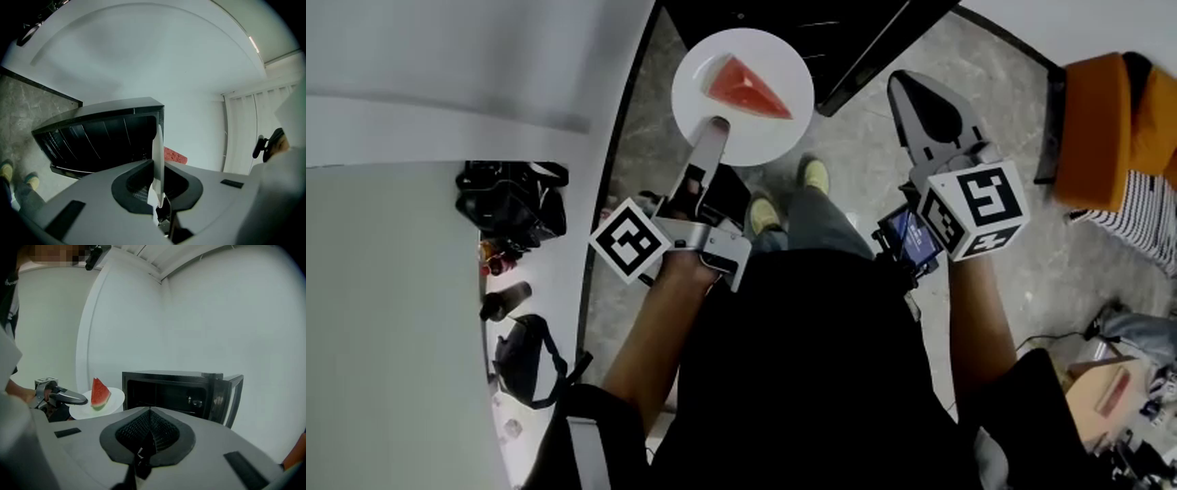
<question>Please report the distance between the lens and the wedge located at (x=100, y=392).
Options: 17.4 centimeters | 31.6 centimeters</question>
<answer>17.4 centimeters</answer>
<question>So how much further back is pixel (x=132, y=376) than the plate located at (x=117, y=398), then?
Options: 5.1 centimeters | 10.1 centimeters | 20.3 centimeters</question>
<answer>10.1 centimeters</answer>
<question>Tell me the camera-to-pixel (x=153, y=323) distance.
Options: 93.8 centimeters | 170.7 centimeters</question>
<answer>93.8 centimeters</answer>
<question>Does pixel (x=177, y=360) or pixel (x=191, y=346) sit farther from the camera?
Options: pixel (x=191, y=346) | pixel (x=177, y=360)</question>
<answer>pixel (x=177, y=360)</answer>
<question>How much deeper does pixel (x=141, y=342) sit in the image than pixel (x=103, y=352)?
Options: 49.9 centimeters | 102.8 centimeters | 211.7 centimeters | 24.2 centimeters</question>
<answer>24.2 centimeters</answer>
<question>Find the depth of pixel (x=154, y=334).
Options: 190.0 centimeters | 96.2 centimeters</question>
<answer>96.2 centimeters</answer>
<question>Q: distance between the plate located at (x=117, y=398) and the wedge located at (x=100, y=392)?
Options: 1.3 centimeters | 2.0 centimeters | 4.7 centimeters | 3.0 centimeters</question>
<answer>4.7 centimeters</answer>
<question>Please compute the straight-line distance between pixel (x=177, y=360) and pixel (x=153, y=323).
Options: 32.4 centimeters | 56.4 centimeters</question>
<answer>56.4 centimeters</answer>
